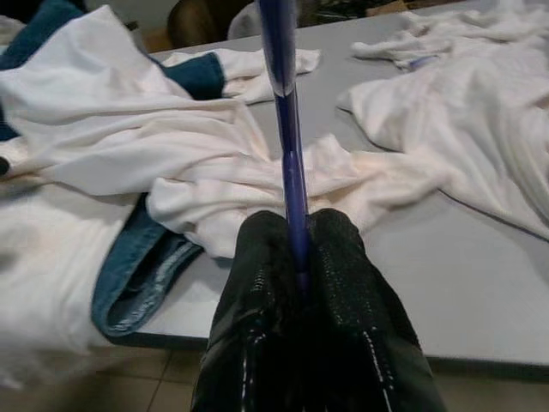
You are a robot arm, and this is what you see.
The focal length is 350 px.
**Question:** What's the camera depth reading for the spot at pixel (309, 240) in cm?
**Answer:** 8.3 centimetres

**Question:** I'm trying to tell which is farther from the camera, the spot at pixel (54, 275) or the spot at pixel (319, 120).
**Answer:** The spot at pixel (319, 120)

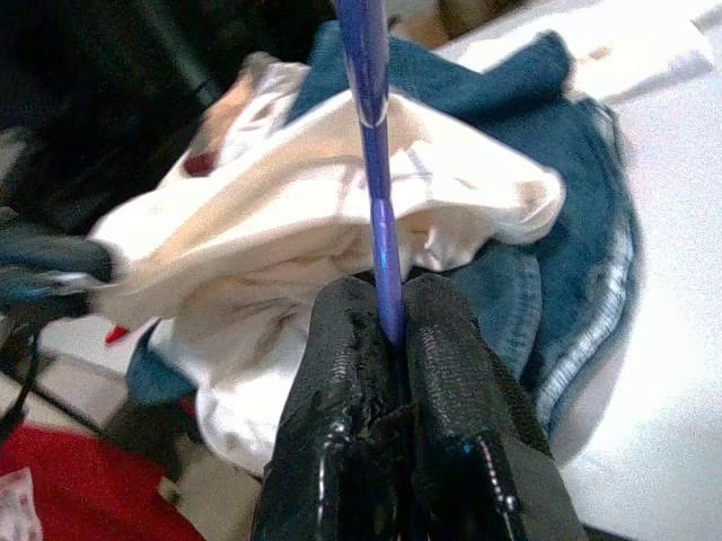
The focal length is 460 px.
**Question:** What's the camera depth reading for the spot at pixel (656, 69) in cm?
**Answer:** 33.7 centimetres

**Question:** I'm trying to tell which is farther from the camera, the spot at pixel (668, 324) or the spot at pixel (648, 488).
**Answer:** The spot at pixel (668, 324)

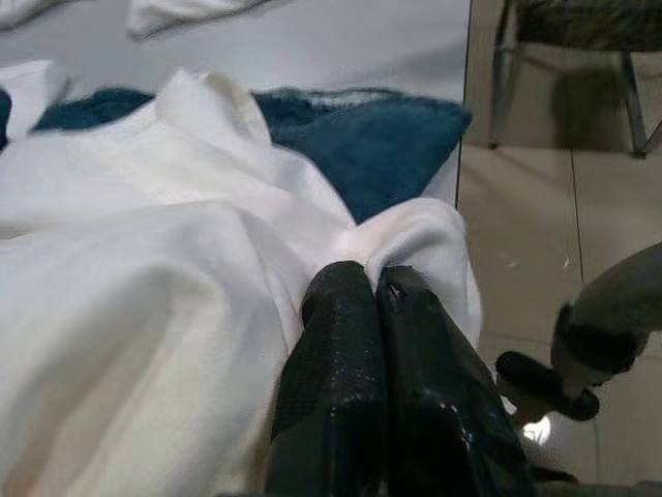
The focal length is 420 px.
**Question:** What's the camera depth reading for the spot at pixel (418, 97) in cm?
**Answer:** 24.2 centimetres

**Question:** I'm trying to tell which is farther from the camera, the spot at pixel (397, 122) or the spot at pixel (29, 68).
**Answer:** The spot at pixel (29, 68)

